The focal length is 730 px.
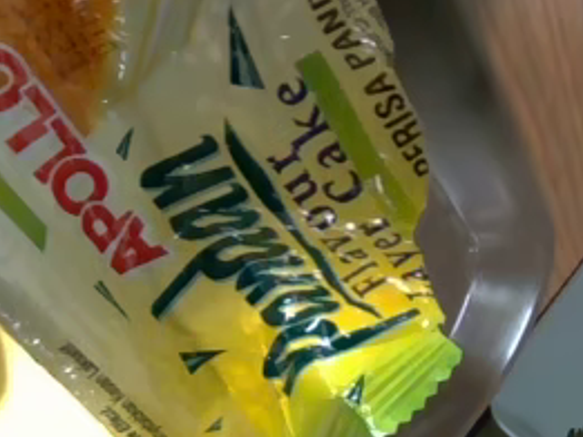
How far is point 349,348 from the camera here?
4.07 inches

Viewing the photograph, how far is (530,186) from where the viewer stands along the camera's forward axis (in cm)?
19.4

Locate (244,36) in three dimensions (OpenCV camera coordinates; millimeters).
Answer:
(-5, -20, 79)

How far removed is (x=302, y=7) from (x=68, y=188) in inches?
1.25

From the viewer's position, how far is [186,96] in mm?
81

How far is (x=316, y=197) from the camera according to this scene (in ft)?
0.28

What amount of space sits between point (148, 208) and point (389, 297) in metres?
0.04

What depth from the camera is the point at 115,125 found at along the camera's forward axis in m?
0.08

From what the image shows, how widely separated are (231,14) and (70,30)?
0.02 meters

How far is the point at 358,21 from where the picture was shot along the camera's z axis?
77 mm

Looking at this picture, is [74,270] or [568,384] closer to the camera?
[74,270]

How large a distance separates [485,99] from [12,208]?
0.12 meters

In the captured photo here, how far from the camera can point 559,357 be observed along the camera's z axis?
250 millimetres

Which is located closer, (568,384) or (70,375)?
(70,375)

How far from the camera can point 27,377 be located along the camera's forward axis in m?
0.10

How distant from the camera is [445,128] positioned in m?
0.16

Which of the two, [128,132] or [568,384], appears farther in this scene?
[568,384]

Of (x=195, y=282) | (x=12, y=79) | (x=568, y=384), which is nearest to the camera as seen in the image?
(x=12, y=79)

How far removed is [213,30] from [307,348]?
1.83 inches

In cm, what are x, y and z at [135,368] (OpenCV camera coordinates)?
(-1.8, 1.7, 8.2)

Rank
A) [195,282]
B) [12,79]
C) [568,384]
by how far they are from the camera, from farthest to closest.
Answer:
[568,384] → [195,282] → [12,79]

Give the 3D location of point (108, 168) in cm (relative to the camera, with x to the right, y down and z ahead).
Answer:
(-2.1, -0.6, 8.2)
